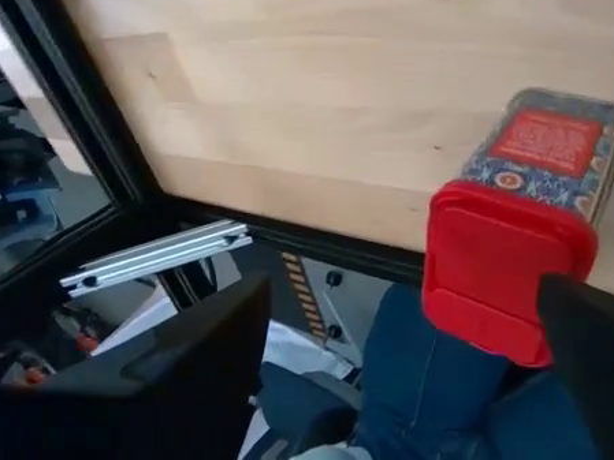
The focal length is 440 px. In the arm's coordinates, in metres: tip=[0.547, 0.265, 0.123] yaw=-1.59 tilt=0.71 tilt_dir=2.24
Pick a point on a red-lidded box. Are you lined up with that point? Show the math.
Red-lidded box: at (514, 214)
Spot straight below the gripper: (462, 221)
Error right in the picture: about 0.013 m
Error up in the picture: about 0.007 m
Picture right, in the arm's axes = (cos(yaw), sin(yaw)) = (cos(-1.59), sin(-1.59)) = (-0.019, -1.000)
Picture up, in the arm's axes = (-sin(yaw), cos(yaw)) = (1.000, -0.019)
Move = error right * picture right + error up * picture up = 0.013 * (-0.019, -1.000) + 0.007 * (1.000, -0.019) = (0.007, -0.013) m
New position = tip + move = (0.547, 0.265) + (0.007, -0.013) = (0.554, 0.252) m
Distance to move = sqrt(0.007^2 + (-0.013)^2) = 0.015 m
Lined up (within 0.02 m)? 0.015 < 0.02, so yes
